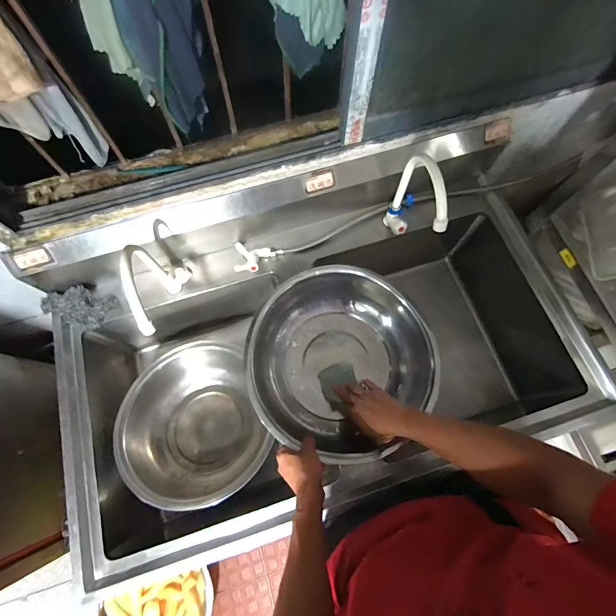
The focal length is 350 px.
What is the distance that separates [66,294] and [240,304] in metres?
0.42

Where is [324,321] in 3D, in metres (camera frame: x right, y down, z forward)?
(0.038, 0.030, 0.833)

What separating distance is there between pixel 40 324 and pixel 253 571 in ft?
3.83

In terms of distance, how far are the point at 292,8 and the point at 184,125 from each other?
28.2 cm

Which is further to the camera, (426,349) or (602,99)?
(602,99)

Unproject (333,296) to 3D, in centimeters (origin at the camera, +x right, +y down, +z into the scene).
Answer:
(6.0, -2.9, 82.1)

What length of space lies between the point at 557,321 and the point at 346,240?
539 mm

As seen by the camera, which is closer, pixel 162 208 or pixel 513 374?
pixel 162 208

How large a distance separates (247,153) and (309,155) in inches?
5.87

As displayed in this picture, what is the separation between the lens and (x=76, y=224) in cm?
73.9

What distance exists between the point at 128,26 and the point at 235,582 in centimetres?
167.6

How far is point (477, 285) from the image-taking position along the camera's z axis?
1076 mm

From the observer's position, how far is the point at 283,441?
0.67 m

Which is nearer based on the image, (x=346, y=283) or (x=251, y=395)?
(x=251, y=395)

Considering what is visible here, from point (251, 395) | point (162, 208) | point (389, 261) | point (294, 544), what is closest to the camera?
point (294, 544)

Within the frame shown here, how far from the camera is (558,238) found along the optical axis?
2.764 ft

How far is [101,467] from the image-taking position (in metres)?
0.78

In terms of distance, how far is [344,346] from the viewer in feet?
2.73

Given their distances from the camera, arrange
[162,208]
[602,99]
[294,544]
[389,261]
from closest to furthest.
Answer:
[294,544] → [162,208] → [602,99] → [389,261]

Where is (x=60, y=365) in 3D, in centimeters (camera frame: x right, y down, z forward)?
(-58.3, 13.4, 81.7)

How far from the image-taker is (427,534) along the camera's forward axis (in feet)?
1.40

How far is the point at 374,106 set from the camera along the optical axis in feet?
2.38

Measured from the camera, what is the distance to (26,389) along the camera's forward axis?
1036 mm
